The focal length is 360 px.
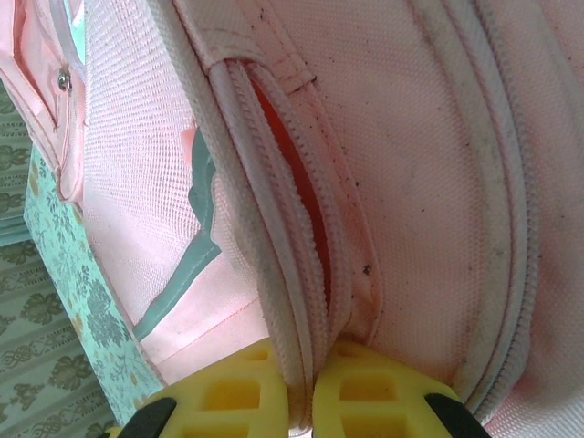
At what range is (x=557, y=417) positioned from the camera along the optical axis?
0.253 feet

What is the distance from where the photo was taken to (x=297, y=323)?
69mm

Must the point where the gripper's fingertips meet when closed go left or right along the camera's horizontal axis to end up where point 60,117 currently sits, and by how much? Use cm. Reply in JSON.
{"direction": "left", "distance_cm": 16.3}

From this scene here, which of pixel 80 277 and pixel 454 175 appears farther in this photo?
pixel 80 277

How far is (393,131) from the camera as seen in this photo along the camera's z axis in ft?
0.250

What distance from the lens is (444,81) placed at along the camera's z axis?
69mm

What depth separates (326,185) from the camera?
0.074m

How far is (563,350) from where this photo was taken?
2.85 inches

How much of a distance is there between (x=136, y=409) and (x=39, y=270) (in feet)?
1.326

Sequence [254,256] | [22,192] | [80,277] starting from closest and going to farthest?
[254,256] < [80,277] < [22,192]

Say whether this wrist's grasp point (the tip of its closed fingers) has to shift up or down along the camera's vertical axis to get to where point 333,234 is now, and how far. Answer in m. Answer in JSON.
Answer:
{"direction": "up", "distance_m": 0.032}

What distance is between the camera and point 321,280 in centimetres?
7.3

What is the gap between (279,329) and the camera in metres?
0.069

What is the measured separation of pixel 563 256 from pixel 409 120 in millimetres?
40

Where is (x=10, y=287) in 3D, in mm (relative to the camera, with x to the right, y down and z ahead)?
(-565, 137, 700)

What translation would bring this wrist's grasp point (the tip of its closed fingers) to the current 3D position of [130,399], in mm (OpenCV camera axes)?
(-257, 245, 454)

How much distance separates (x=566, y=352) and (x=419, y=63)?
0.217 ft

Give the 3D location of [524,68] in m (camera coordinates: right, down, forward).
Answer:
(0.043, -0.028, 0.065)

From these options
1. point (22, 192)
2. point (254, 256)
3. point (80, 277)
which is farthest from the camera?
point (22, 192)

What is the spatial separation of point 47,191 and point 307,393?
2.050 feet

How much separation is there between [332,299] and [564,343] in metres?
0.048

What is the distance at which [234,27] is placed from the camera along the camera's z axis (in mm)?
69

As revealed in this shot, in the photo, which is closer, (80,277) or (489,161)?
(489,161)

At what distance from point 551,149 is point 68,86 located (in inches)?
9.26

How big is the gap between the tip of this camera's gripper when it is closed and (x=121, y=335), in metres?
0.490

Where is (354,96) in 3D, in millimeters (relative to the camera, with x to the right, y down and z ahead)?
(13, -27, 78)

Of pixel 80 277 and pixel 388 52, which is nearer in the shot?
pixel 388 52
